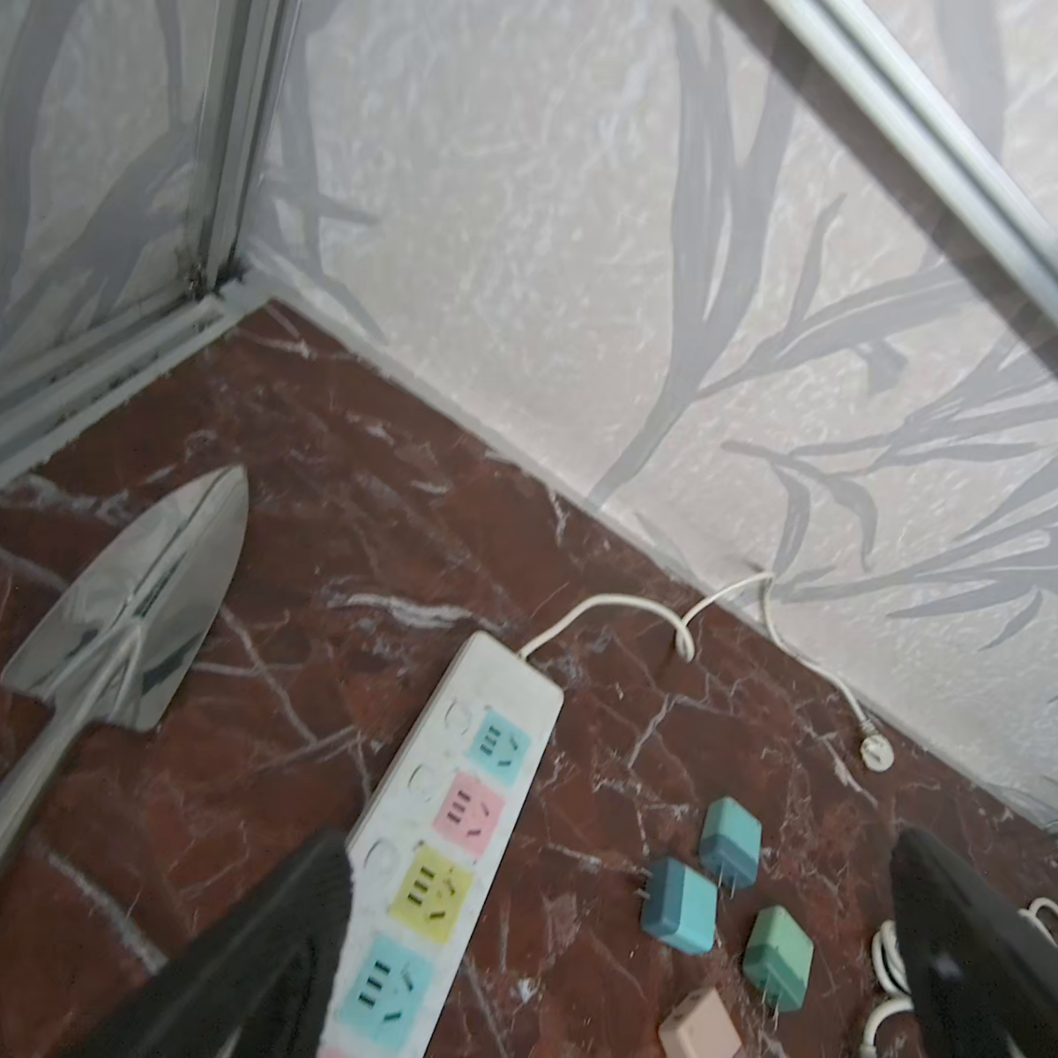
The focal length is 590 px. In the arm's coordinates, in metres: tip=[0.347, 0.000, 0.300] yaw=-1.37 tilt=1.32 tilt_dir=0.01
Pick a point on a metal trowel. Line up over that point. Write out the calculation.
Metal trowel: at (143, 606)
Spot straight below the gripper: (232, 1050)
Gap right in the image ~ -0.118 m
Gap up in the image ~ 0.163 m
Image right, in the arm's axes = (cos(yaw), sin(yaw)) = (cos(-1.37), sin(-1.37)) = (0.199, -0.980)
Image up, in the arm's axes = (-sin(yaw), cos(yaw)) = (0.980, 0.199)
Move = gap right * image right + gap up * image up = -0.118 * (0.199, -0.980) + 0.163 * (0.980, 0.199) = (0.136, 0.148) m
New position = tip + move = (0.347, 0.000) + (0.136, 0.148) = (0.483, 0.148) m
Length of the move = sqrt(0.136**2 + 0.148**2) = 0.201 m
Lined up already (within 0.02 m)? 0.201 >= 0.02, so no
